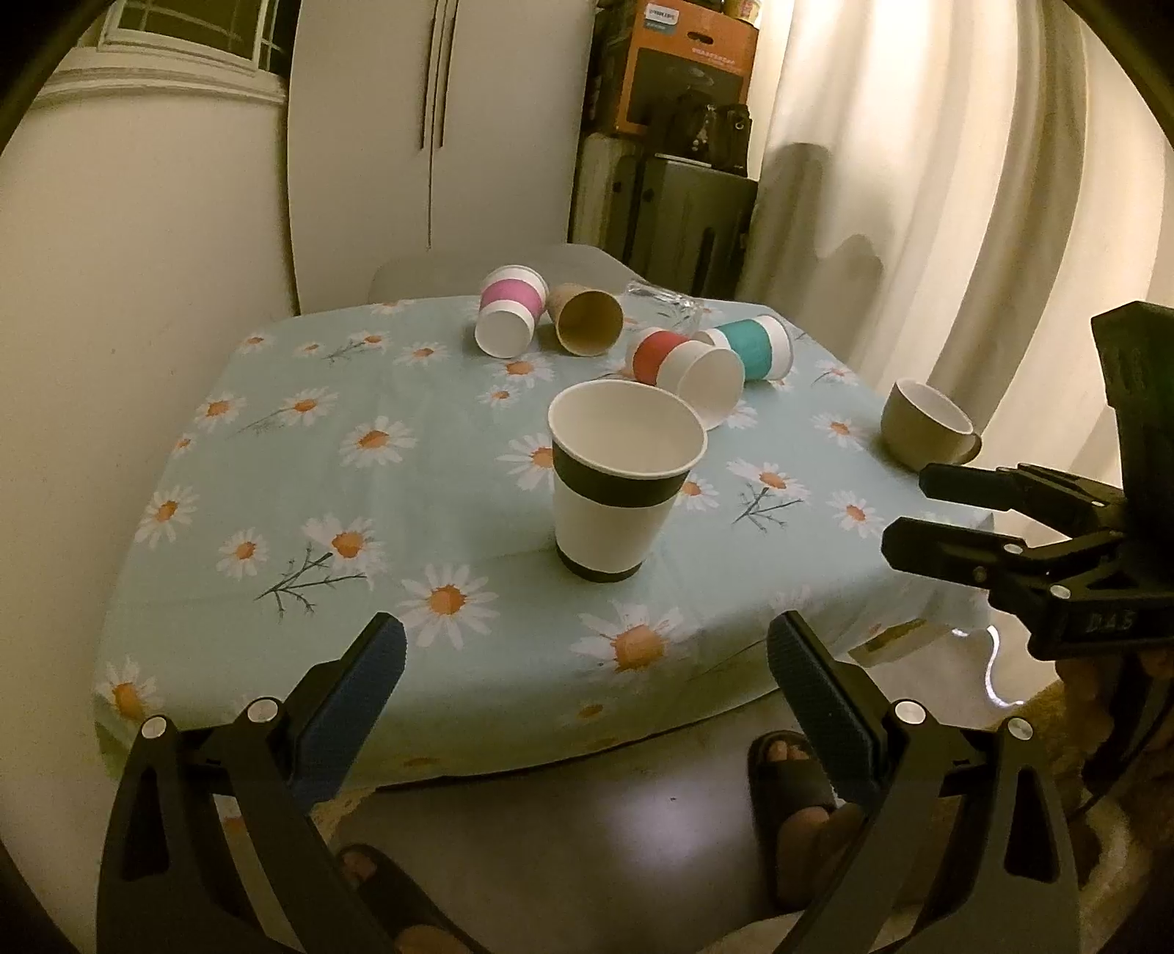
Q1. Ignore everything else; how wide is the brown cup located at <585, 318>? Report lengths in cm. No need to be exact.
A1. 7 centimetres

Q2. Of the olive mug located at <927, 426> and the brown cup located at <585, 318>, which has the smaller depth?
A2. the olive mug

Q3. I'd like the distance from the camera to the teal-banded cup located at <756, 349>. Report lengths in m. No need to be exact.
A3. 0.41 metres

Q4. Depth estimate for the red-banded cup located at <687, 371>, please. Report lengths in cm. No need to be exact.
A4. 33 centimetres

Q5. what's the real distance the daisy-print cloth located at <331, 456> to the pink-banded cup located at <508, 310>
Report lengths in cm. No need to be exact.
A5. 20 centimetres

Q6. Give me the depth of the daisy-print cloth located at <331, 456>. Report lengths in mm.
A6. 295 millimetres

